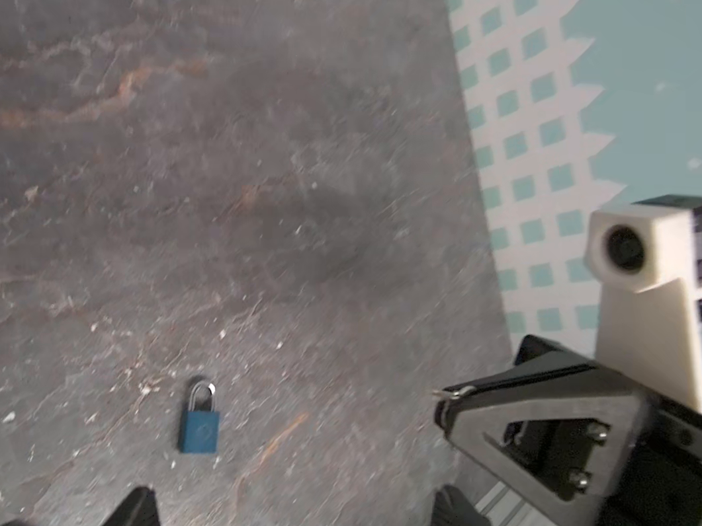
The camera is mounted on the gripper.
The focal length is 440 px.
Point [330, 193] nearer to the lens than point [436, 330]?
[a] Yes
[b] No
a
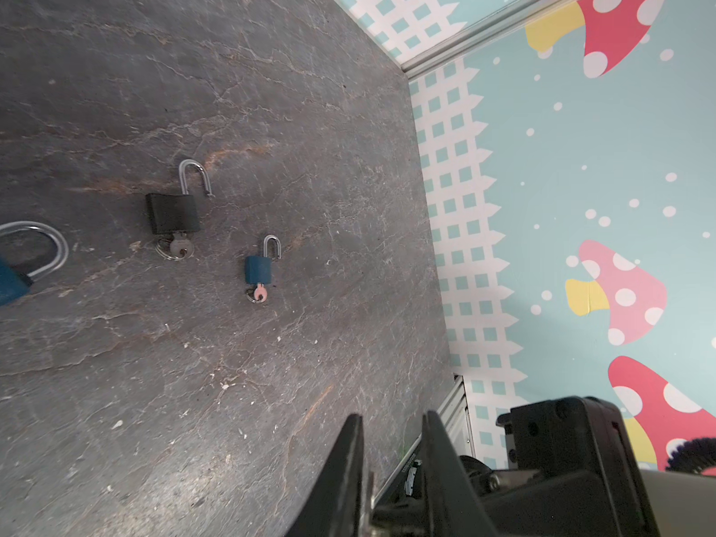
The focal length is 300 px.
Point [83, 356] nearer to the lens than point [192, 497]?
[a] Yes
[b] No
a
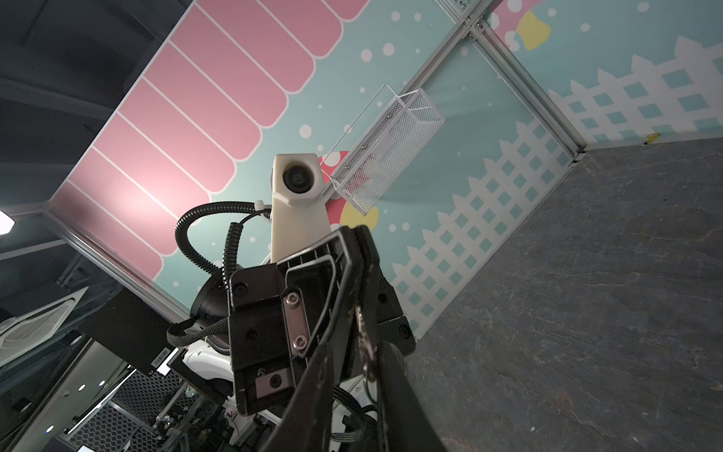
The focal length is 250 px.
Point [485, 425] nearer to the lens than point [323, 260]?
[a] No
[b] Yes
a
